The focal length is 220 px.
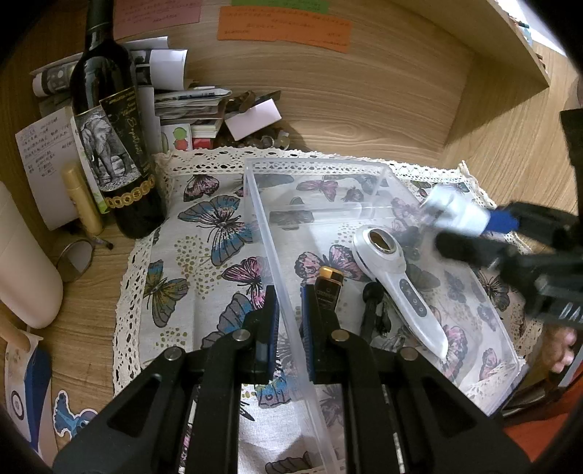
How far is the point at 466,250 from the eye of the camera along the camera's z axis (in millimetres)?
93

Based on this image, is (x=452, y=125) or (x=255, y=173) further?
(x=452, y=125)

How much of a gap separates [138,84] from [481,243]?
32.2 cm

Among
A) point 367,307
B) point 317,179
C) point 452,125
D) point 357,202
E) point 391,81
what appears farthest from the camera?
point 452,125

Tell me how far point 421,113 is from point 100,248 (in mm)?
610

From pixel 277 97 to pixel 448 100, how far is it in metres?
0.39

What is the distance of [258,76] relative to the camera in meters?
0.28

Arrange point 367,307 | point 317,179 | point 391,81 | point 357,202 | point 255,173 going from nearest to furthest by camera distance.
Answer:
1. point 367,307
2. point 255,173
3. point 317,179
4. point 357,202
5. point 391,81

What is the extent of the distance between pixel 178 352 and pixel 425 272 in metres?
0.26

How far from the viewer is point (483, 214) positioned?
0.12 metres

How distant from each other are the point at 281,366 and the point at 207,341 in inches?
2.34

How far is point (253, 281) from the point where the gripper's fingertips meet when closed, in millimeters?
72

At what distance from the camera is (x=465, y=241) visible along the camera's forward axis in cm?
9.3

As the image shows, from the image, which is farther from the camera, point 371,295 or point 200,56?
point 200,56

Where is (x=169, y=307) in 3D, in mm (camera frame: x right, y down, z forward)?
(-104, 61, 163)

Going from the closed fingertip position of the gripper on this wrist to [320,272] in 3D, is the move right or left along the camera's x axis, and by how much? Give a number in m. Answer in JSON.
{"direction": "right", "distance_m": 0.026}

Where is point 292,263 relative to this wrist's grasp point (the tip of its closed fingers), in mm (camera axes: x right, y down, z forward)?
(0, -8, 81)

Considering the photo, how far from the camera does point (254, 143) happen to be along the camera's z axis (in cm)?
28.3

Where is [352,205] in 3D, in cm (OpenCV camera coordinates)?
(7.4, -3.6, 26.6)

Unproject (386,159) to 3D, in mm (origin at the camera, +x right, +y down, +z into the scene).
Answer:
(212, -169, 448)

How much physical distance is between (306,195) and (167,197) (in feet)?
0.58

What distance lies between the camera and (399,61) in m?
0.28

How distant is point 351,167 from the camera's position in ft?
0.72

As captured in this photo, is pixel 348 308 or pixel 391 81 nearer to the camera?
pixel 348 308

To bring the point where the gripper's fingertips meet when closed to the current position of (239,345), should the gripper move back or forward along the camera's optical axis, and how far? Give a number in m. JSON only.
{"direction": "back", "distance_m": 0.059}

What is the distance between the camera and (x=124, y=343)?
0.429 ft

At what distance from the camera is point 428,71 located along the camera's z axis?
29.7cm
